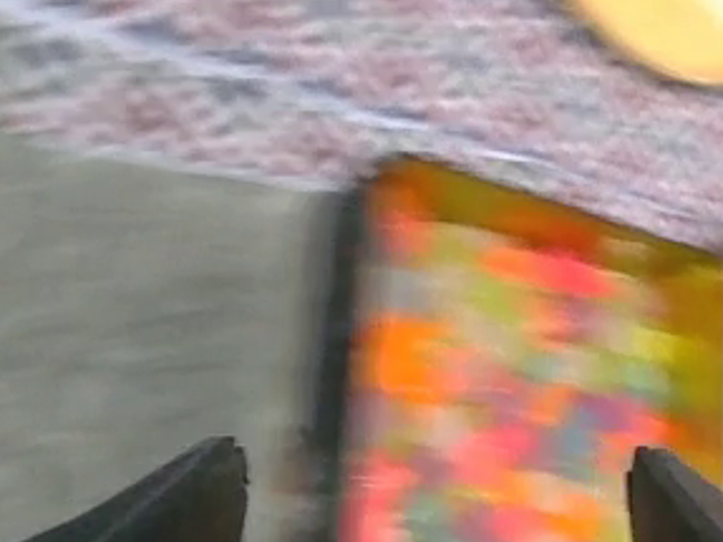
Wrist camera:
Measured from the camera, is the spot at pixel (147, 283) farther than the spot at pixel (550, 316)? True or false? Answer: false
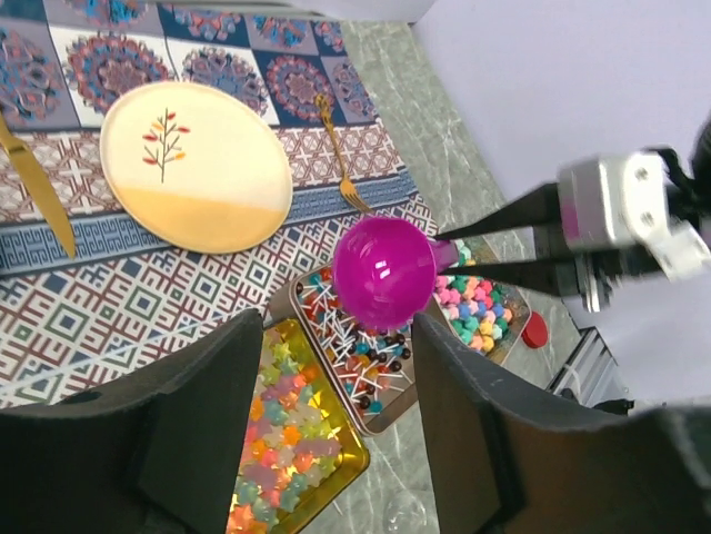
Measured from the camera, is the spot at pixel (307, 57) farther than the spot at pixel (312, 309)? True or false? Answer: true
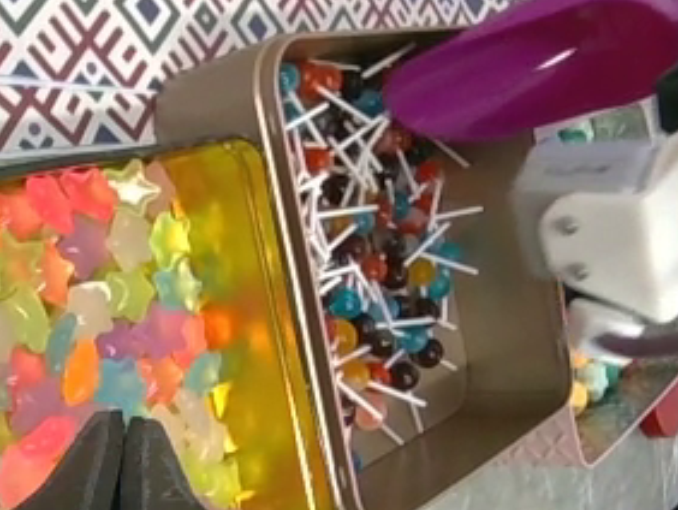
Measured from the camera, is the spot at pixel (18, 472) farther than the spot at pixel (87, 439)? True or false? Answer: true
